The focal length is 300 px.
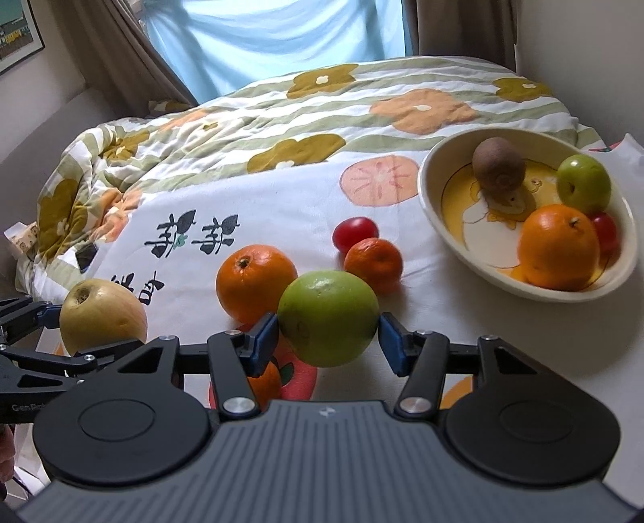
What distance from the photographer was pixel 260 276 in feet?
0.62

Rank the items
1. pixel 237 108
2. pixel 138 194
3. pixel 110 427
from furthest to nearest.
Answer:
pixel 237 108 > pixel 138 194 > pixel 110 427

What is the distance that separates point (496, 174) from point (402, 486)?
9.64 inches

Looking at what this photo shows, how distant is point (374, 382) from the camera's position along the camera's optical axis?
0.551 feet

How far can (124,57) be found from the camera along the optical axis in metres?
1.10

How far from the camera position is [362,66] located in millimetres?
1002

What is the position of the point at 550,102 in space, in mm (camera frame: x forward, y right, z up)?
(605, 646, 421)

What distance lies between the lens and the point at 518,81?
0.76 m

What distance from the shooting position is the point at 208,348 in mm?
89

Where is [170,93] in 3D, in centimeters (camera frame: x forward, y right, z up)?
(136.1, -87.8, 87.8)

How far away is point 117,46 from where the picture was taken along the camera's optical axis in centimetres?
103.3

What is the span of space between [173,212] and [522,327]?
1.247 ft

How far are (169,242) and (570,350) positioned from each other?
0.38m

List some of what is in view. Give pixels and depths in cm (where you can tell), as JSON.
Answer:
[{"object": "white printed cloth", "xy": [290, 209], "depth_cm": 29.0}, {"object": "red tomato", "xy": [354, 233], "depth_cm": 22.2}, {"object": "small mandarin", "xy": [372, 261], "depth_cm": 19.1}, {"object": "cream bowl", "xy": [431, 193], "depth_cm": 22.3}, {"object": "small green apple", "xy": [584, 183]}, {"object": "kiwi", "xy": [499, 161], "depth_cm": 21.5}]

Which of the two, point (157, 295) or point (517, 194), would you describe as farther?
point (157, 295)

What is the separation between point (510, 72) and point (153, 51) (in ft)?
5.62

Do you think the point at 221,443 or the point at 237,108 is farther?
the point at 237,108

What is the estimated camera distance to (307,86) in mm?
1016
